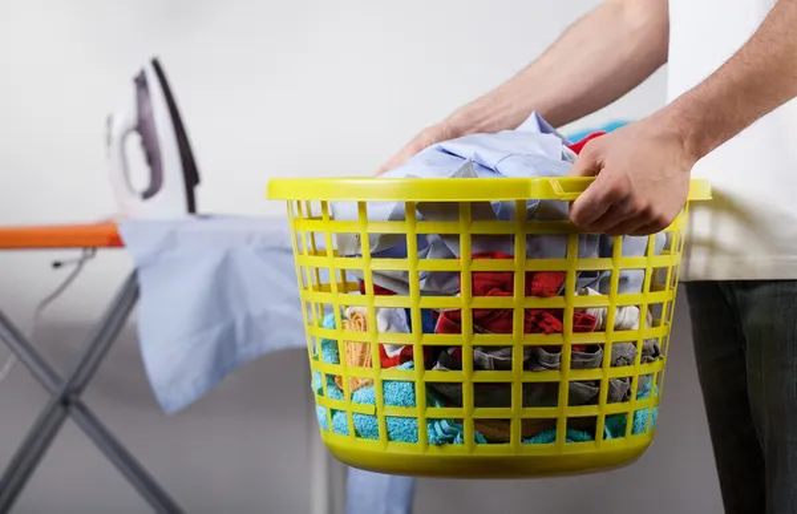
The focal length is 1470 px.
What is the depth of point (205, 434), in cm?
347.5
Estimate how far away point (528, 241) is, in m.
1.491
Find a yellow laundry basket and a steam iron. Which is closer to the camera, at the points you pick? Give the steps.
Yellow laundry basket: at (416, 385), depth ≈ 151.3 cm
Steam iron: at (156, 149), depth ≈ 296.2 cm
Depths: 151.3 < 296.2
Closer: yellow laundry basket
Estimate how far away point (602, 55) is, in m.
1.950
